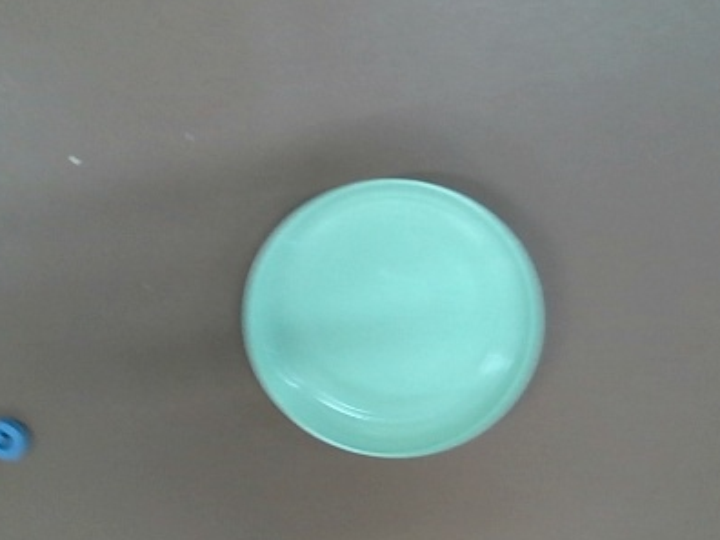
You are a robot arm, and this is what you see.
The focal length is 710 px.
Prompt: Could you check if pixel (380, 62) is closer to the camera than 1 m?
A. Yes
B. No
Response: A. Yes

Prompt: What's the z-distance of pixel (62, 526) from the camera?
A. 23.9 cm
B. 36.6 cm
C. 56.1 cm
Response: C. 56.1 cm

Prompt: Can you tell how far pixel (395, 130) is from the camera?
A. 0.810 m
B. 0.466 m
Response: B. 0.466 m

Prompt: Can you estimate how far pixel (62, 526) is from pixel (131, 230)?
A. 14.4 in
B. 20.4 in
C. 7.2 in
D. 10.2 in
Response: D. 10.2 in

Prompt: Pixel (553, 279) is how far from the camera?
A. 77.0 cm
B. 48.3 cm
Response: B. 48.3 cm

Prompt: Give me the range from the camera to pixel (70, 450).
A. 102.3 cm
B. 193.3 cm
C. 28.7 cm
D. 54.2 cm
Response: D. 54.2 cm

